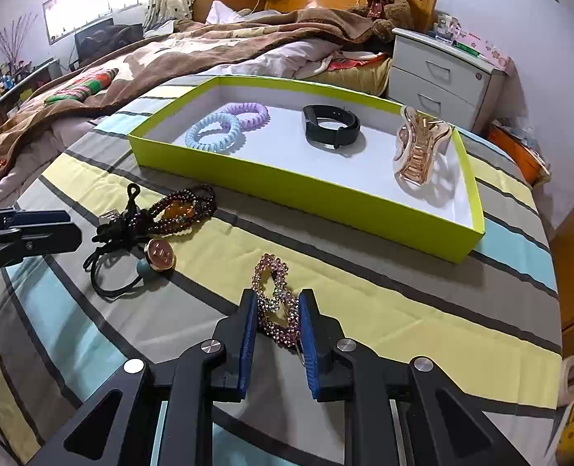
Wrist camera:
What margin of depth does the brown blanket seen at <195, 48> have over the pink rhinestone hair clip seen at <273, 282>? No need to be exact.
63 centimeters

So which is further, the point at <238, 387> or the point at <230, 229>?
The point at <230, 229>

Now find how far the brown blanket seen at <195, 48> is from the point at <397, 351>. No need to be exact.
112 centimeters

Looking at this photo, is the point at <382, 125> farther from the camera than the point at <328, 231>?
Yes

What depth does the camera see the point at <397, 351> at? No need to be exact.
11 centimeters

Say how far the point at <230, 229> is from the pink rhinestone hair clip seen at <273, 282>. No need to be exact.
5 centimeters

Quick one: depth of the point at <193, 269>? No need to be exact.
14 centimeters

